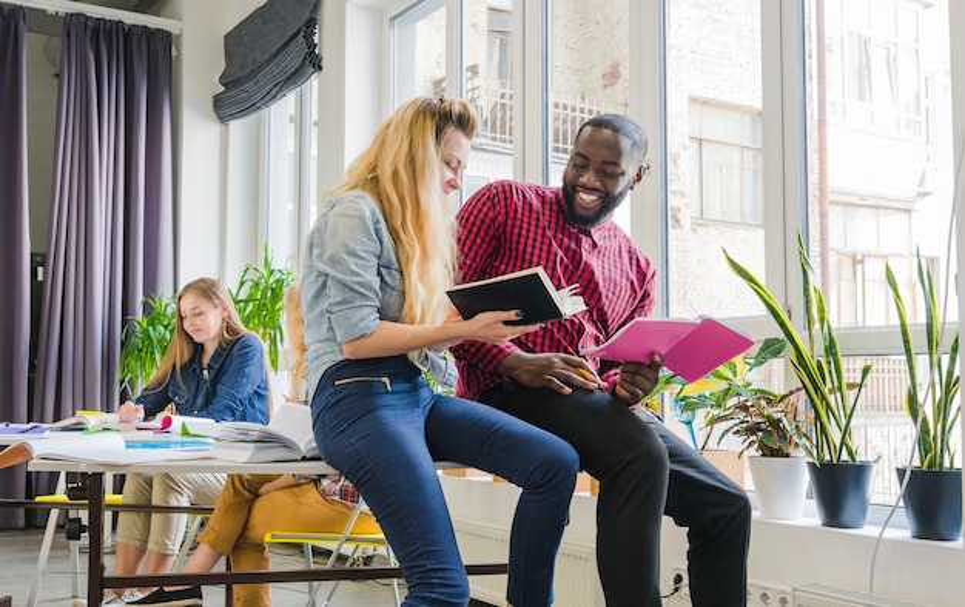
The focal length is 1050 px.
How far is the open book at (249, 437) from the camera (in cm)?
206.8
